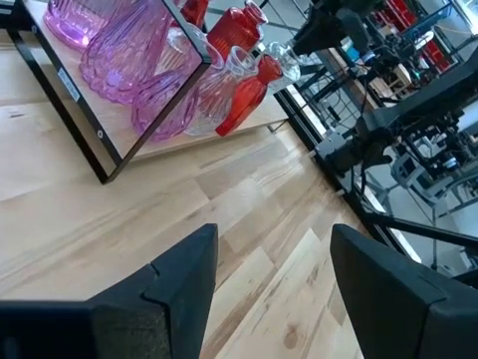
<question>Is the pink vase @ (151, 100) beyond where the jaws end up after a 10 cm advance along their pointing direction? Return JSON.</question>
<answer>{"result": true}</answer>
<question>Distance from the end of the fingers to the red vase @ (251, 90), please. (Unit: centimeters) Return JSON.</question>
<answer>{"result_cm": 32.1}</answer>
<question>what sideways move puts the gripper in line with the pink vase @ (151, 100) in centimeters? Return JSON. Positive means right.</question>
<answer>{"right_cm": -10.3}</answer>
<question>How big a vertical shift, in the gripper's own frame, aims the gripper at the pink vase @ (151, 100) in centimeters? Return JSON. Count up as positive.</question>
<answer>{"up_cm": 2.5}</answer>
